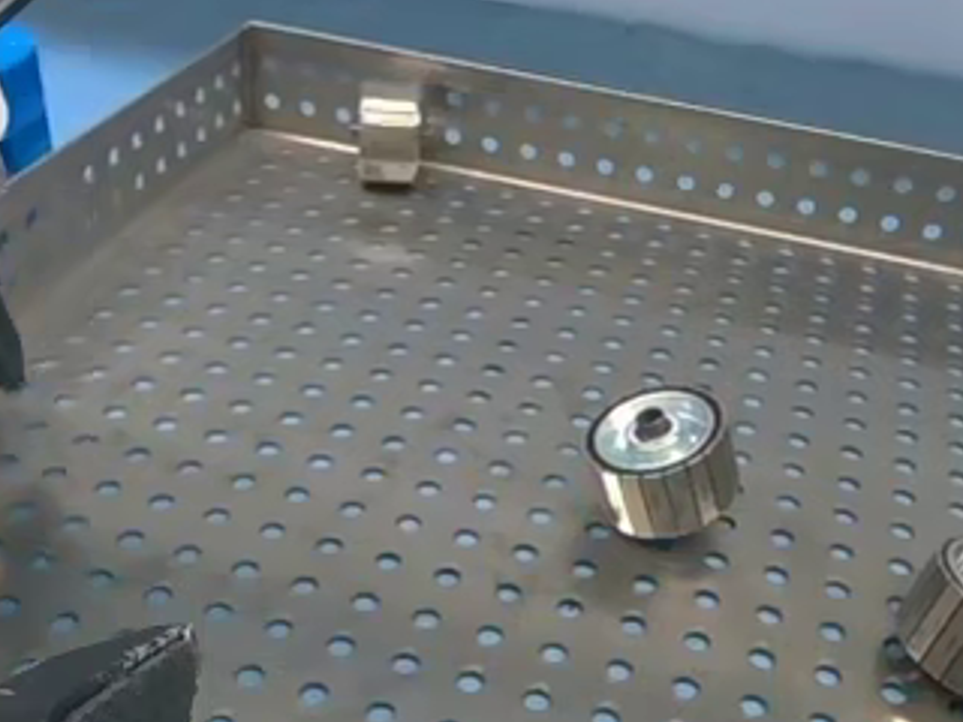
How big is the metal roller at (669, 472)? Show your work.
Actual size ≈ 3.9 cm
Endpoints: (642, 391), (690, 534)
Size in pixels = √((690 - 642)² + (534 - 391)²) = 151 px
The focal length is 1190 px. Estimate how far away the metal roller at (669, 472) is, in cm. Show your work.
Depth = focal length · actual size / size in pixels = 1190 · 3.9 / 151 = 30.7 cm
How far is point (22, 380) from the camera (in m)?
0.305
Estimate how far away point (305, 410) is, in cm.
33.7
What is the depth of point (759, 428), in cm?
34.8
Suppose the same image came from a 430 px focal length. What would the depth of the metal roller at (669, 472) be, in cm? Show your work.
Depth = focal length · actual size / size in pixels = 430 · 3.9 / 151 = 11.1 cm
